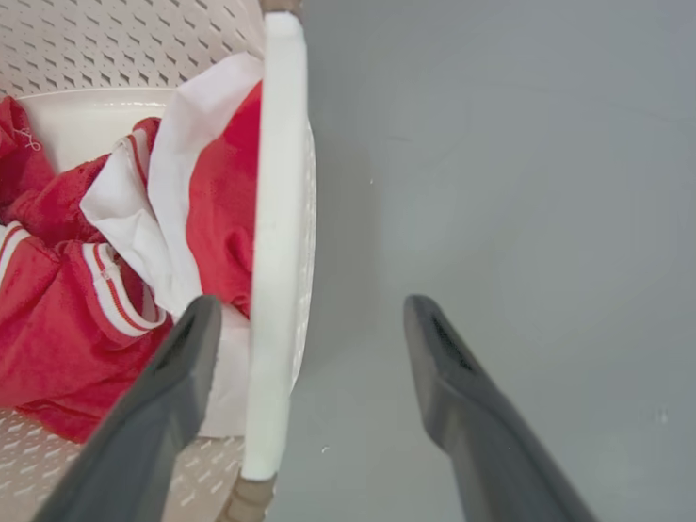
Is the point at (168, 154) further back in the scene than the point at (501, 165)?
No
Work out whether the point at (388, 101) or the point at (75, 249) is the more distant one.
The point at (388, 101)
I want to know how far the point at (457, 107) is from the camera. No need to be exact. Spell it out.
Twenty-eight centimetres
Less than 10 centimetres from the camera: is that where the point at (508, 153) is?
No
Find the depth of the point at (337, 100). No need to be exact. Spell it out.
Twenty-nine centimetres
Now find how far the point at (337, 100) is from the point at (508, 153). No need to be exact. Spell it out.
Eleven centimetres
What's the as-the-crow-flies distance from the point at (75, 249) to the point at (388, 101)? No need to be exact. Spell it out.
Twenty centimetres
